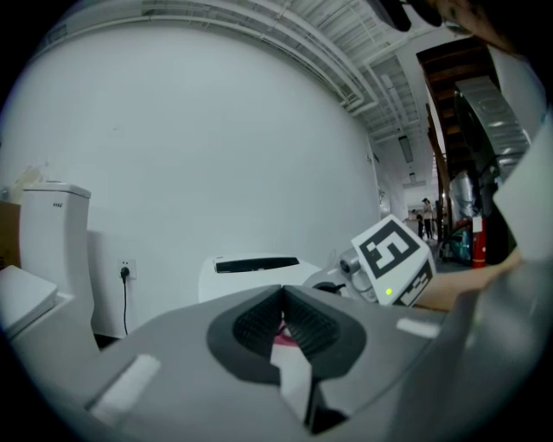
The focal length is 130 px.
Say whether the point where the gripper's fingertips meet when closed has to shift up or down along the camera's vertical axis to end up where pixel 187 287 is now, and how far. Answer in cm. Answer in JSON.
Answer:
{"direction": "down", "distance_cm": 24.0}

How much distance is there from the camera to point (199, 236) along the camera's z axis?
1.669 ft

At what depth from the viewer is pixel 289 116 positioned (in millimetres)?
861

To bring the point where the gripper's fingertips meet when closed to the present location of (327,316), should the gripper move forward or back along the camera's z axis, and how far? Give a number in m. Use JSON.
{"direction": "back", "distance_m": 0.051}

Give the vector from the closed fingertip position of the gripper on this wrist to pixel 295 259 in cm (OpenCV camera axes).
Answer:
(5.6, 10.3, 39.2)

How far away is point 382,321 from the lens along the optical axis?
1.66 inches

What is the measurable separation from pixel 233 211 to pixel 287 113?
0.89m

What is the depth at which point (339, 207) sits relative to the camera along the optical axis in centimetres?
109.7

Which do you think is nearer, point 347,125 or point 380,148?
point 347,125

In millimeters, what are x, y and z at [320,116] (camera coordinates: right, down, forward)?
(431, -1084, 1122)

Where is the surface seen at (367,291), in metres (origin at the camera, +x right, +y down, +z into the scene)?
(0.095, 0.077, 0.115)

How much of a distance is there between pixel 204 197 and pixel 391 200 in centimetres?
355.8

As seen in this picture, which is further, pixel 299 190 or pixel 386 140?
pixel 386 140

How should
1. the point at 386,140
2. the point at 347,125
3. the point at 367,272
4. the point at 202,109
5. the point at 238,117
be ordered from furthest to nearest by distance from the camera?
the point at 386,140 > the point at 347,125 > the point at 238,117 > the point at 202,109 > the point at 367,272

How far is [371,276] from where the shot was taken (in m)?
0.11

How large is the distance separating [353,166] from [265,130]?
3.881 feet

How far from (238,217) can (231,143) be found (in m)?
0.40

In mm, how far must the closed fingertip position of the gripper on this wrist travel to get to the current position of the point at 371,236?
107

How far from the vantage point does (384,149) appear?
8.539 ft

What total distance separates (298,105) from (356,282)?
137.4 centimetres

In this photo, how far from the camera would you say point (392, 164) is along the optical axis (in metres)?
3.08

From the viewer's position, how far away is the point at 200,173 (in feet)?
1.71

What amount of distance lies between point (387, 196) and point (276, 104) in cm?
271.7

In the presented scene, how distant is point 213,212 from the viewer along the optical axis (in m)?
0.55

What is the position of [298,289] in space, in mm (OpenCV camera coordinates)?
(15, 58, 100)

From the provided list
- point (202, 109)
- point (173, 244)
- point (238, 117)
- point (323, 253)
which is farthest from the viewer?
point (323, 253)

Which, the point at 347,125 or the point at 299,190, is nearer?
the point at 299,190
